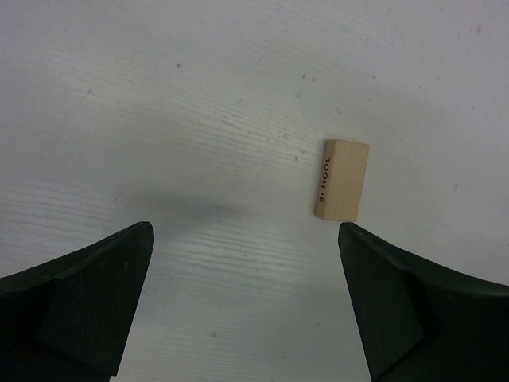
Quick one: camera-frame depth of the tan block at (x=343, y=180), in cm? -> 22.8 cm
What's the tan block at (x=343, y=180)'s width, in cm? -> 3.2 cm
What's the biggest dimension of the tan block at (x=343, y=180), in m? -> 0.059 m
